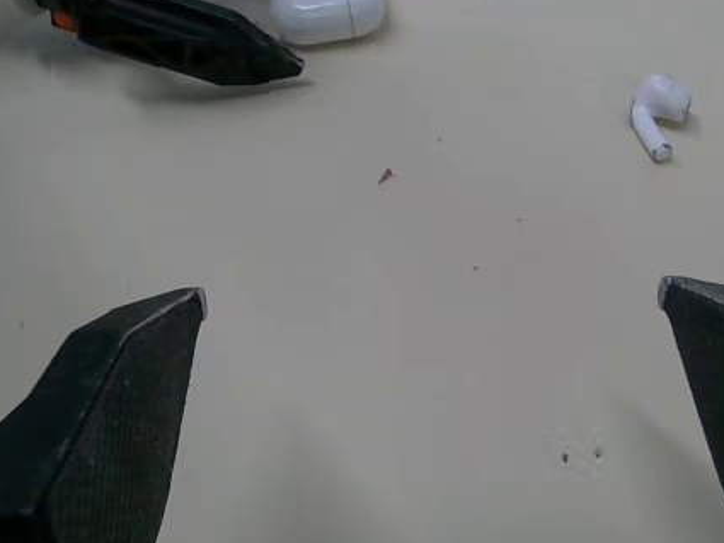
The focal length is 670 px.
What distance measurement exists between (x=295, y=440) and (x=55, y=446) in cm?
8.6

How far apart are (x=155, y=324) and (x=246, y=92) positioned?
166 millimetres

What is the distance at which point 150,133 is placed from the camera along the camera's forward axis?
8.93 inches

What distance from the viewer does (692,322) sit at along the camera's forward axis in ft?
0.305

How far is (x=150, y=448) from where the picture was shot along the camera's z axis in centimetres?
8.1

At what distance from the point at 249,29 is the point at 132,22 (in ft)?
0.126

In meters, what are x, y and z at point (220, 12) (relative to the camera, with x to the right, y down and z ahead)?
(-0.047, -0.086, 0.218)

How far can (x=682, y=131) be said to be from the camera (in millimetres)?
198

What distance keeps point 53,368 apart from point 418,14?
8.55 inches

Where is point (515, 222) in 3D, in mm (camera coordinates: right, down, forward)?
(43, -14, 186)

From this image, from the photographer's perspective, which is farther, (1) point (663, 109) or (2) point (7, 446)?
(1) point (663, 109)

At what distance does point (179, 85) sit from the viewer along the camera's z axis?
240 mm

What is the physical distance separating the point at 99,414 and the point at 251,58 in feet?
0.582

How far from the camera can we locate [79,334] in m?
0.079

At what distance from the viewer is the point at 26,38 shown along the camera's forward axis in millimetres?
265

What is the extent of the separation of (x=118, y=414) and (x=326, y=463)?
7.7cm

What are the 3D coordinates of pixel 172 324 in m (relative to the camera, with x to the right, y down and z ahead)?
(-0.026, 0.007, 0.092)

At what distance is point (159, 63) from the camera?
0.228 meters

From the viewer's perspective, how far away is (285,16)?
0.238 m
